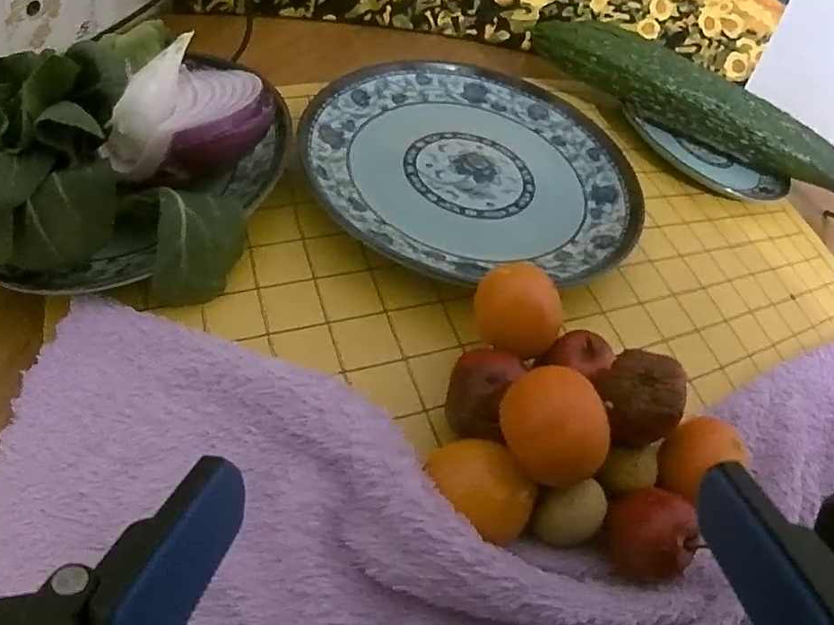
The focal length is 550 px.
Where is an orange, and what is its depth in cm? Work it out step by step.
Pixel: (552, 412)
Opposite edges: (510, 450), (600, 401)
Size in the image = √((600 − 510)² + (450 − 401)²) = 102 px
Physical size ≈ 2.8 cm
Distance from the camera = focal length × physical size / size in the image = 550 × 2.8 / 102 = 15.1 cm
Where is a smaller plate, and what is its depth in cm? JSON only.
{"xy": [726, 177], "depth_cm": 35.0}
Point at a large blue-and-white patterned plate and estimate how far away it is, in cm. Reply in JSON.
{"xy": [453, 169], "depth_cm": 27.6}
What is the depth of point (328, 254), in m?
0.229
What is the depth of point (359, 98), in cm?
28.4
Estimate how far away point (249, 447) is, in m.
0.161
